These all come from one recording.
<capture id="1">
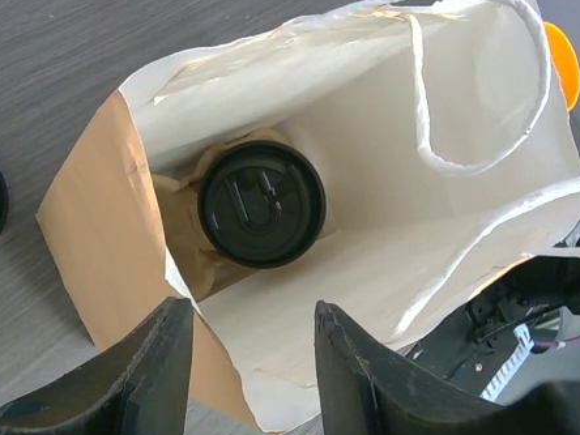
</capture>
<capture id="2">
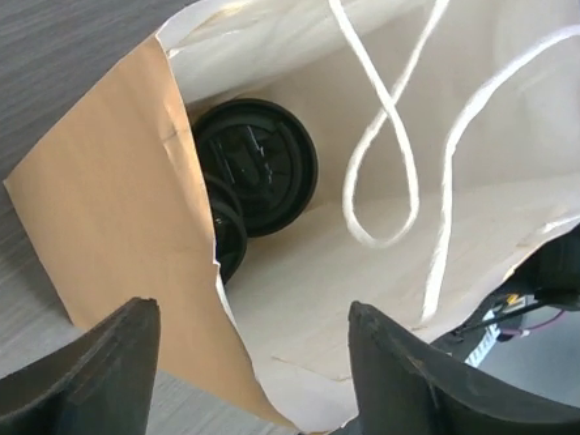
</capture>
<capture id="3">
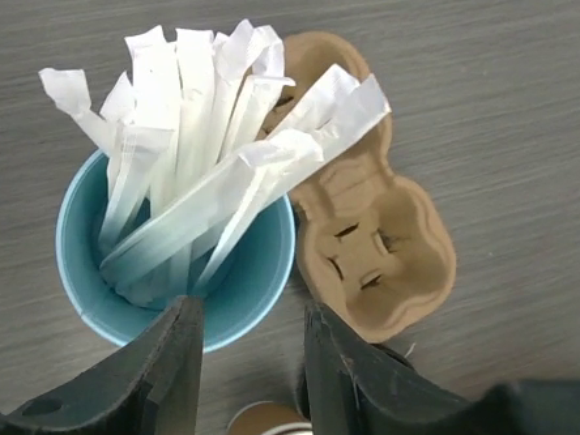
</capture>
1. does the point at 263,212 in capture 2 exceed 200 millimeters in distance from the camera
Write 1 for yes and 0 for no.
1
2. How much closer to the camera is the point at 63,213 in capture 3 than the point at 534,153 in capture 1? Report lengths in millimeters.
55 millimeters
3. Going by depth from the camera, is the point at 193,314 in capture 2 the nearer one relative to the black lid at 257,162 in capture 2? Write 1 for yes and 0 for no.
1
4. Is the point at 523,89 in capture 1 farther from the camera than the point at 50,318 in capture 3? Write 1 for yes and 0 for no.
0
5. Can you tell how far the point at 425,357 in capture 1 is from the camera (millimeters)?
552 millimeters
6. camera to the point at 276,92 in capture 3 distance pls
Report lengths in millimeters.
183 millimeters
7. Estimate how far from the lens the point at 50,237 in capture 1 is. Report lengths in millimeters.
345 millimeters
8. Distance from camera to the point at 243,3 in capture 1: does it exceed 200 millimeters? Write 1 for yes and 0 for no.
1
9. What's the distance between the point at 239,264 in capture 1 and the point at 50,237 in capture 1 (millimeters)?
132 millimeters
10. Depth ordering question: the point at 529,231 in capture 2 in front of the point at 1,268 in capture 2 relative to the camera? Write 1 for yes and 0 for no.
1
